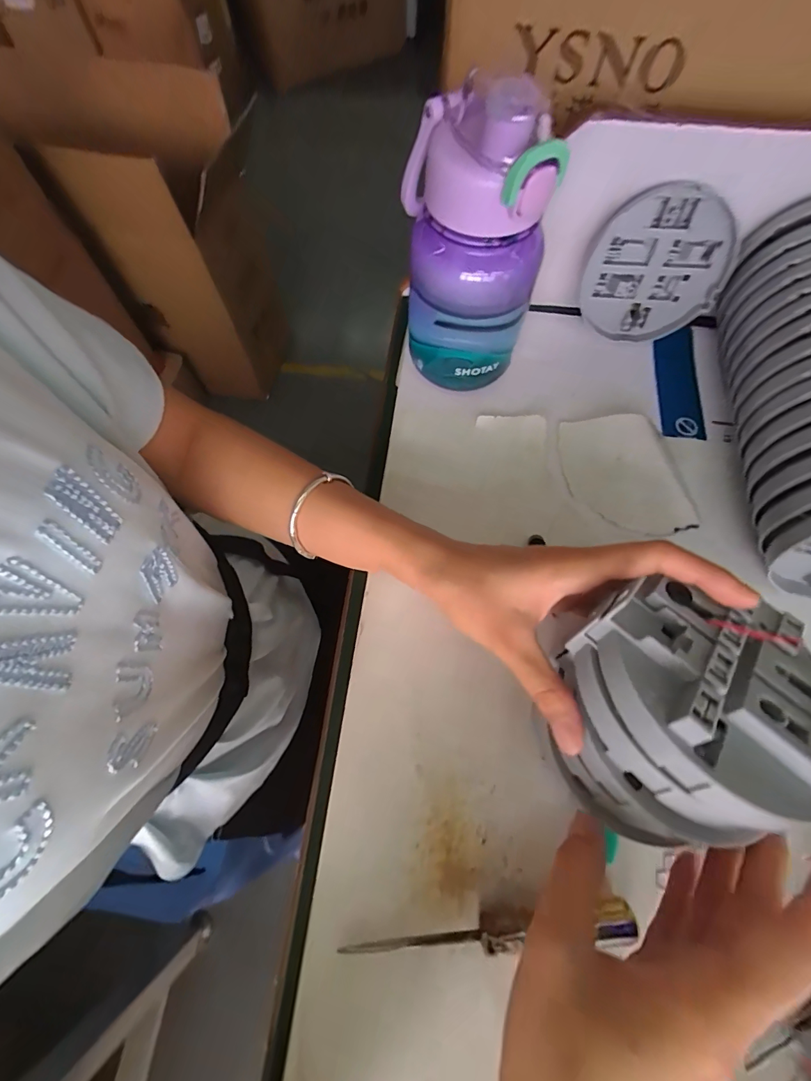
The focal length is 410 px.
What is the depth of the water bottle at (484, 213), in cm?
27.8
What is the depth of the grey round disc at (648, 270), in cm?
32.6
